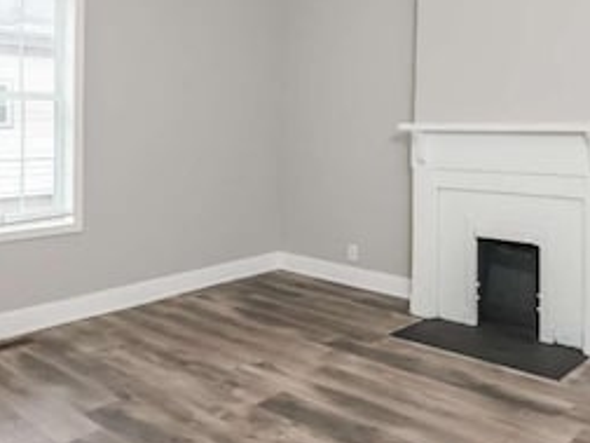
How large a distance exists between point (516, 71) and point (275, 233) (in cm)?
264

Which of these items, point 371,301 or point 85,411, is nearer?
point 85,411

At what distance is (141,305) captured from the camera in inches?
187

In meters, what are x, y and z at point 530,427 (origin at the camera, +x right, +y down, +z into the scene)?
(1.02, 0.85, 2.89)

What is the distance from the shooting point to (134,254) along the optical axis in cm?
472

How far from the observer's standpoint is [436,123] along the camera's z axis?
419cm

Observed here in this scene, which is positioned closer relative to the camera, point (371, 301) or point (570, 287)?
point (570, 287)

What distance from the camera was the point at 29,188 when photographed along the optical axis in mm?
4260

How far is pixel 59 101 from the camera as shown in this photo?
168 inches

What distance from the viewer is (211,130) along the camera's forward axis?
16.7 ft

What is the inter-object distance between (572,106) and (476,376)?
1.57 meters

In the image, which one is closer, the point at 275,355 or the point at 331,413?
the point at 331,413

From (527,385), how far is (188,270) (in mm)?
2670

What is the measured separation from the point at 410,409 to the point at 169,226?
2464 millimetres

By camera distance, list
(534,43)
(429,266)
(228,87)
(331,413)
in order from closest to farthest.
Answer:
(331,413) < (534,43) < (429,266) < (228,87)

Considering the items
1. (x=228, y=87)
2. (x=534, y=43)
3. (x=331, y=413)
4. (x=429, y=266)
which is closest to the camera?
(x=331, y=413)

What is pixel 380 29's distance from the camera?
15.6 ft

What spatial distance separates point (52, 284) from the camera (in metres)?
4.32

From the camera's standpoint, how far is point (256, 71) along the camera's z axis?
17.5 ft

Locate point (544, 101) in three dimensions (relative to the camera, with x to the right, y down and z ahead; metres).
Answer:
(1.48, -0.71, 3.65)

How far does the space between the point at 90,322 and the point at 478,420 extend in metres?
2.58

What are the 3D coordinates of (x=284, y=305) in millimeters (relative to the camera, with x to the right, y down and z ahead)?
(-56, 551, 4687)

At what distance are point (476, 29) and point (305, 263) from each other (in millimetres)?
2499
